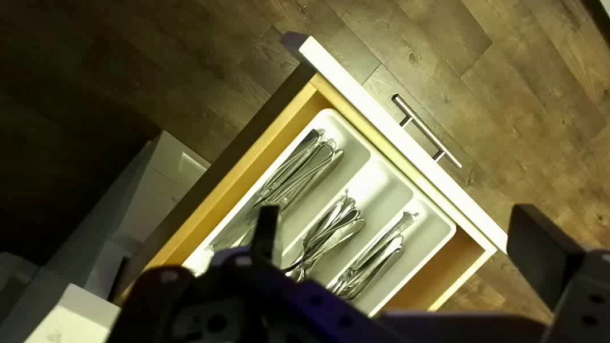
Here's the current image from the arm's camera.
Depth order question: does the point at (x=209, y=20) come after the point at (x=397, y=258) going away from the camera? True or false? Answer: True
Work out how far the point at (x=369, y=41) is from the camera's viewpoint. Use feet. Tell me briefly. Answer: Maybe 4.1 ft.
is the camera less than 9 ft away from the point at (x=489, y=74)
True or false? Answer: True
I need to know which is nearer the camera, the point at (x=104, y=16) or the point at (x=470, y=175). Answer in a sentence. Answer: It looks like the point at (x=104, y=16) is nearer.
